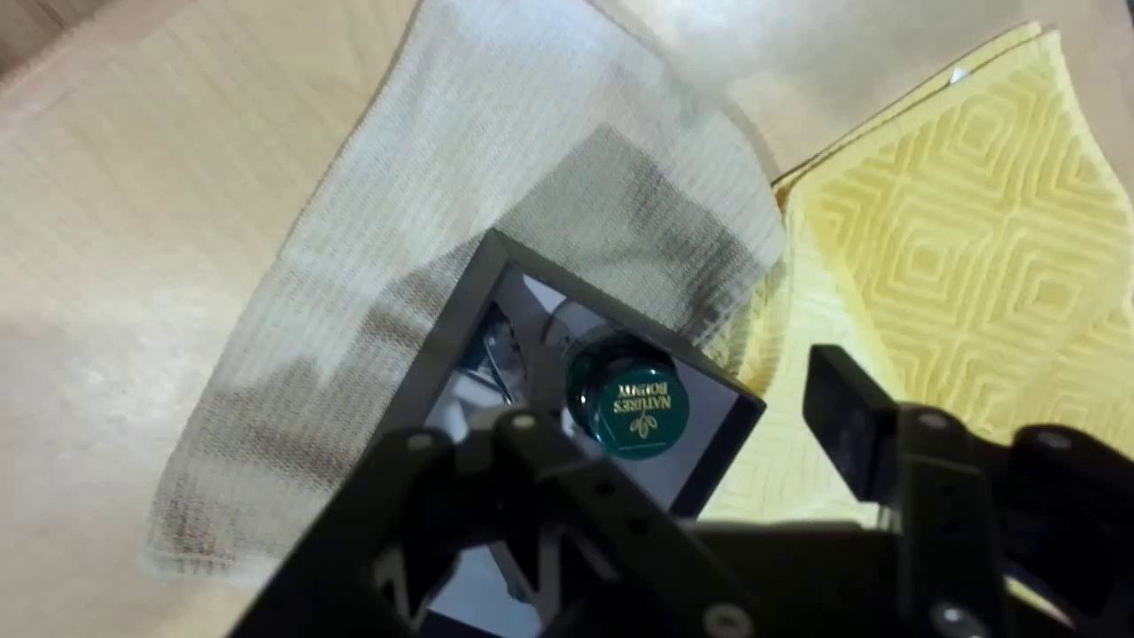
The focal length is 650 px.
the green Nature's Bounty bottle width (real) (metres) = 0.060
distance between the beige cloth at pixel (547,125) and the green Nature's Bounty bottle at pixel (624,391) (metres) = 0.148
